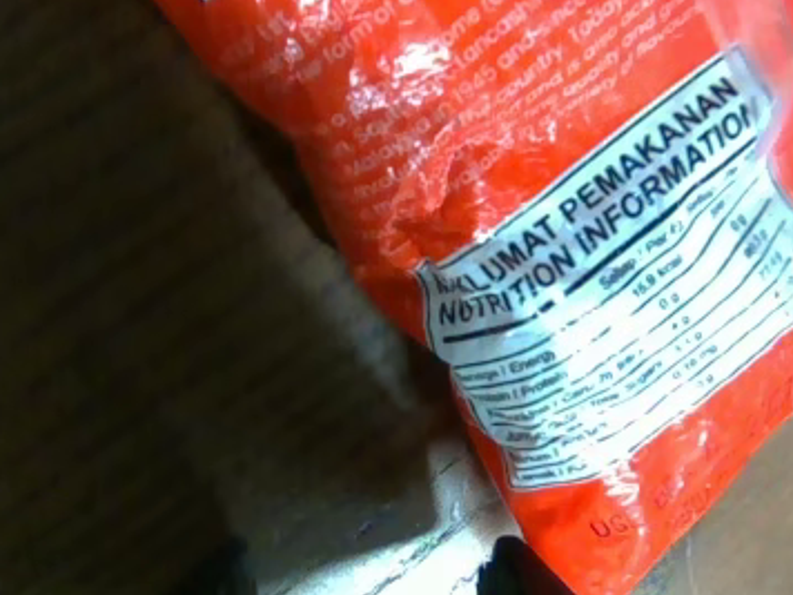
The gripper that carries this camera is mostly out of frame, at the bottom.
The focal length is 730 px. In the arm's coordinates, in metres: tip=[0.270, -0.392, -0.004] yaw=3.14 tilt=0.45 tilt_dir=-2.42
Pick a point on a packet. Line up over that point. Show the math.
Packet: pixel (653, 128)
Going straight down, the gripper lands at: (340, 557)
Error right in the picture ≈ 0.022 m
Error up in the picture ≈ 0.056 m
Picture right, in the arm's axes = (cos(yaw), sin(yaw)) = (cos(3.14), sin(3.14)) = (-1.000, 0.002)
Picture up, in the arm's axes = (-sin(yaw), cos(yaw)) = (-0.002, -1.000)
Move = error right * picture right + error up * picture up = 0.022 * (-1.000, 0.002) + 0.056 * (-0.002, -1.000) = (-0.022, -0.056) m
New position = tip + move = (0.270, -0.392) + (-0.022, -0.056) = (0.248, -0.448) m
Distance to move = sqrt((-0.022)^2 + (-0.056)^2) = 0.060 m
Lined up to begin with (within 0.02 m)? 0.060 >= 0.02, so no
